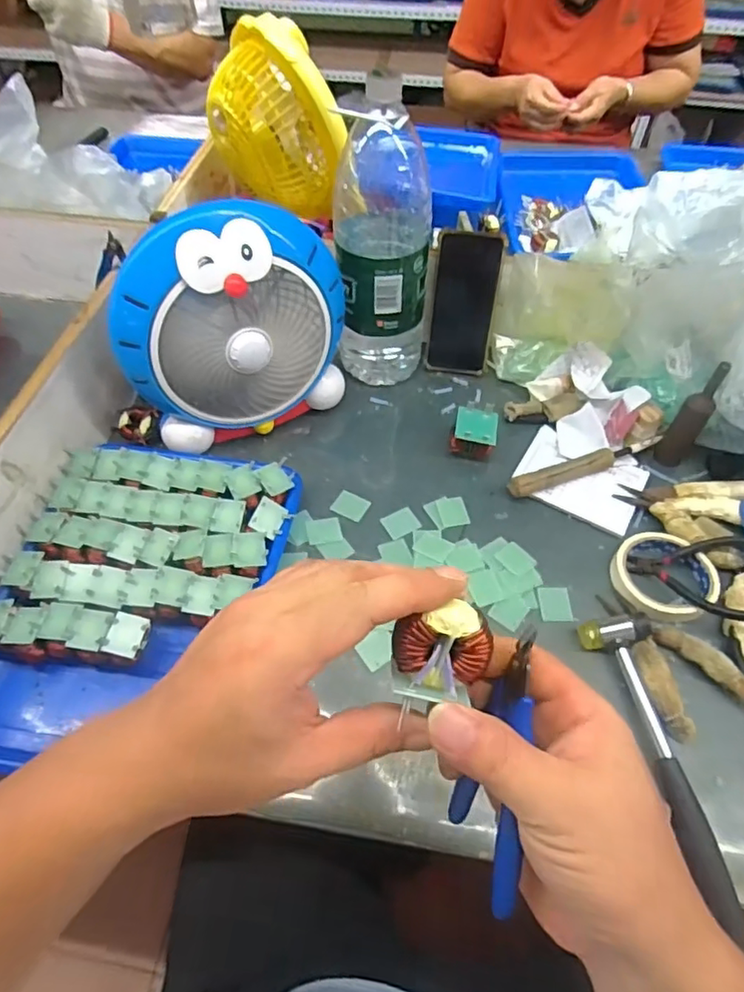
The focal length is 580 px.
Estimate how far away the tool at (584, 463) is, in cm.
64.7
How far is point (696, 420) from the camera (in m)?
0.615
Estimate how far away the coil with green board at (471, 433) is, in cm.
66.6
